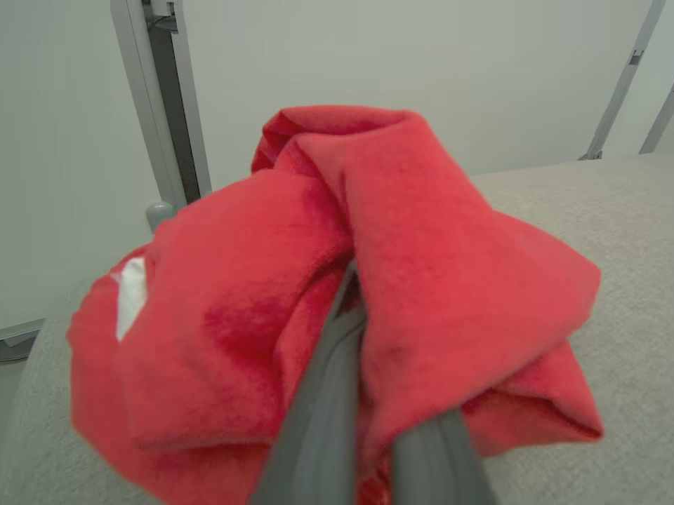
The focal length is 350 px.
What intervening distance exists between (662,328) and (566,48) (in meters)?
0.795

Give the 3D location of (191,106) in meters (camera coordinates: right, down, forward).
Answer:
(-0.201, -0.203, 0.495)

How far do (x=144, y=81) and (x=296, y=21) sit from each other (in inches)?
8.55

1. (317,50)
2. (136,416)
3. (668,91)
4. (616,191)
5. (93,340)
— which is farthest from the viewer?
(668,91)

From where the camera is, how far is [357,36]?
52.6cm

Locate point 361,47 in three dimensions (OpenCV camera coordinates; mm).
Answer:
(37, -325, 537)

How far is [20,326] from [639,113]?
4.162ft

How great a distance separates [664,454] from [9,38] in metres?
0.637

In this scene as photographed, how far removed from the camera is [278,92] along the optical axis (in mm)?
531

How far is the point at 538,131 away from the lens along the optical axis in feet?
2.724

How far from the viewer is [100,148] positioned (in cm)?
48.1

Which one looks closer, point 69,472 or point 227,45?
point 69,472

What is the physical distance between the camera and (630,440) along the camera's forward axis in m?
0.130

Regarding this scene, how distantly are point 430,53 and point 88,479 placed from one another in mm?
682

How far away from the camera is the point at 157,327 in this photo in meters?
0.084

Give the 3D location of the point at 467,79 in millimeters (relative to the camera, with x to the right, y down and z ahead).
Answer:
(255, -342, 647)

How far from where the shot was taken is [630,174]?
367 millimetres

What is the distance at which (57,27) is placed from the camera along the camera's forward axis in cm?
39.4

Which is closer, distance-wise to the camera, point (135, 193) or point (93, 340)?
point (93, 340)

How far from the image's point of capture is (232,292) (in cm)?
8.3

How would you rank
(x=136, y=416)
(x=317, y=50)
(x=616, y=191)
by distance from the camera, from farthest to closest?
(x=317, y=50) > (x=616, y=191) > (x=136, y=416)

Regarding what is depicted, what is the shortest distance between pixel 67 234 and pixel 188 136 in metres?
0.222

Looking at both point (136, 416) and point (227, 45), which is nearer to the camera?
point (136, 416)
